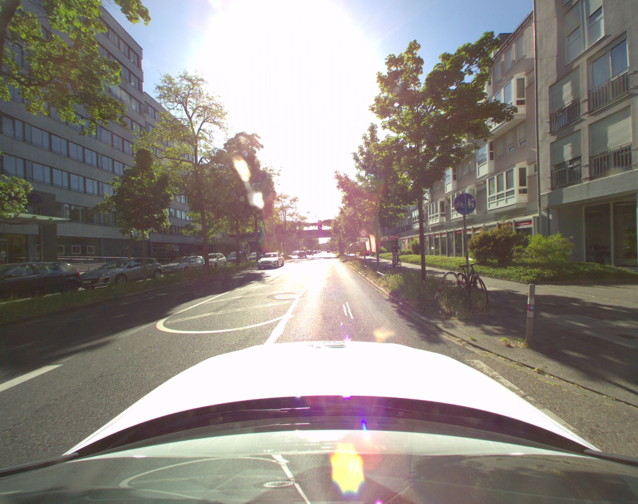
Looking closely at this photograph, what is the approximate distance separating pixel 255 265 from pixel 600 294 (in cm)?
2548

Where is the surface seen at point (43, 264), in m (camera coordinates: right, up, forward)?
(-10.80, -0.52, 9.22)

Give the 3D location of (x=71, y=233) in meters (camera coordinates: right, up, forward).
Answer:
(-29.81, 1.99, 28.31)

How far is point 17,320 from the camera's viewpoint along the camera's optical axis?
6199mm

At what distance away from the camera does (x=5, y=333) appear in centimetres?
537

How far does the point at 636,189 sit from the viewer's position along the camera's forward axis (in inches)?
346

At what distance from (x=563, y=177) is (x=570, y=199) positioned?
1179 mm

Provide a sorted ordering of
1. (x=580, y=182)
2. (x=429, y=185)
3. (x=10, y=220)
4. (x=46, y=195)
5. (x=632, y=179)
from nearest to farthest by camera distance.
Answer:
1. (x=429, y=185)
2. (x=632, y=179)
3. (x=580, y=182)
4. (x=10, y=220)
5. (x=46, y=195)

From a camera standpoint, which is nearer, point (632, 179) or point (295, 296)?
point (295, 296)

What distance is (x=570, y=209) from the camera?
1240 centimetres

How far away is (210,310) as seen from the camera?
6379mm

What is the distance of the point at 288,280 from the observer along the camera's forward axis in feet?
41.6

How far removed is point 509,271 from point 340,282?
22.9 feet

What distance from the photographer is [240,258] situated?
29.2m

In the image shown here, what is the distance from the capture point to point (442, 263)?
1497 centimetres

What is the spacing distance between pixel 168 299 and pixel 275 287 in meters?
3.87

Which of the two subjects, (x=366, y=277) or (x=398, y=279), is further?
(x=366, y=277)

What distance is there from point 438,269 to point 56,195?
39.6 metres

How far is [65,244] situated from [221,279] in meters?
33.2

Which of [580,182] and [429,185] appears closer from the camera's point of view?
[429,185]

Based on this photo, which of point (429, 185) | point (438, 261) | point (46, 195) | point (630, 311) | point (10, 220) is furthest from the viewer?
point (46, 195)

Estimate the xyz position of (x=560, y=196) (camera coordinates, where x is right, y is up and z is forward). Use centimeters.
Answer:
(1151, 261, 1159)

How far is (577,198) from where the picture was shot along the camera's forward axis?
35.5ft
